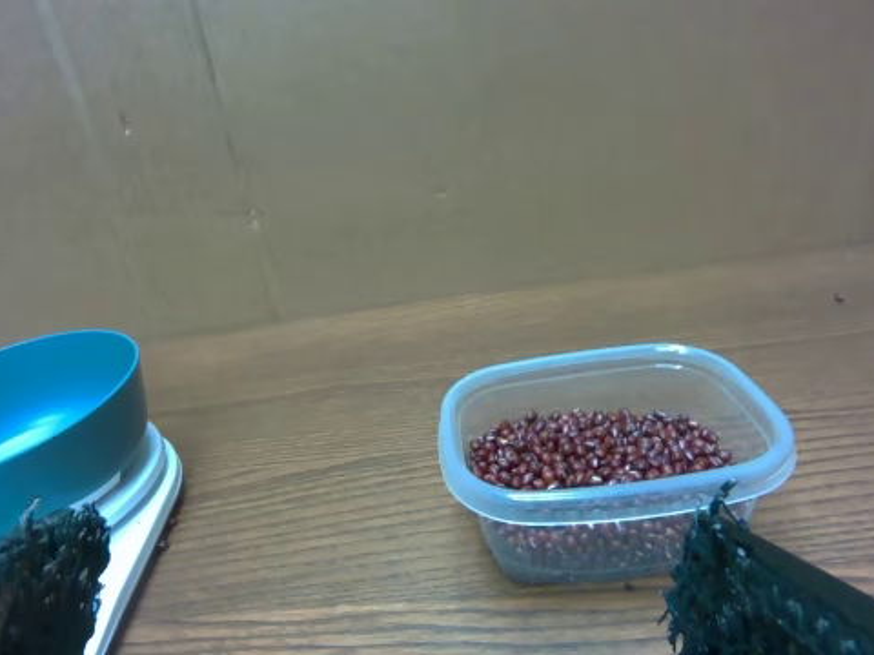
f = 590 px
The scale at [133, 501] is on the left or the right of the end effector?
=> left
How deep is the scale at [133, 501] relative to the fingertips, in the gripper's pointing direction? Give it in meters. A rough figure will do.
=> 0.20 m
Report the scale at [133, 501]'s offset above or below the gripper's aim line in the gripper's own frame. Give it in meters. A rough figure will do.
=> 0.17 m down
